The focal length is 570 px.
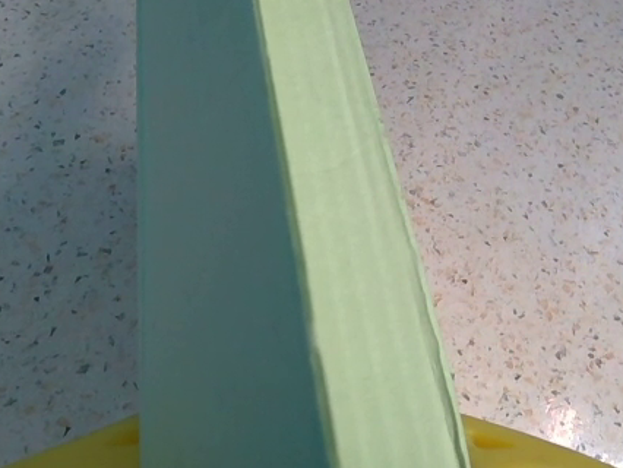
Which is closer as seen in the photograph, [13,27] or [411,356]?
[411,356]

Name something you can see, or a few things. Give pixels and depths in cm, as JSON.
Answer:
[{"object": "box", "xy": [274, 252], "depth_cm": 6.8}]

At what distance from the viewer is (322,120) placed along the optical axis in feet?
0.255

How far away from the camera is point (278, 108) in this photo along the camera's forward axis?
7.4cm

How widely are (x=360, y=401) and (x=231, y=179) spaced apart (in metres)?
0.032

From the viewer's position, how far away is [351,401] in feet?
0.207

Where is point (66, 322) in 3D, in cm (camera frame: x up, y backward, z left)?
(-3.1, -19.5, 8.5)

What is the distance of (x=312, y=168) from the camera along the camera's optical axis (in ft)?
0.241

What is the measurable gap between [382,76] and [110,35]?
0.132m

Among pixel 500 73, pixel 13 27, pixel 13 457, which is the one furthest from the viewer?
pixel 500 73

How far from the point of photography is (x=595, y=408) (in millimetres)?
206

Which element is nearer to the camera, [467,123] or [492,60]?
[467,123]

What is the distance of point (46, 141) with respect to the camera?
0.232 metres

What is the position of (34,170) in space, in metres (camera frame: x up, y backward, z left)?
(0.025, -0.224, 0.110)

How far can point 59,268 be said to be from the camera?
0.204m

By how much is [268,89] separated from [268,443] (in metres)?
0.044

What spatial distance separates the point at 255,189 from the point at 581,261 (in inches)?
8.12

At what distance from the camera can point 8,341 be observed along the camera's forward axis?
188 millimetres
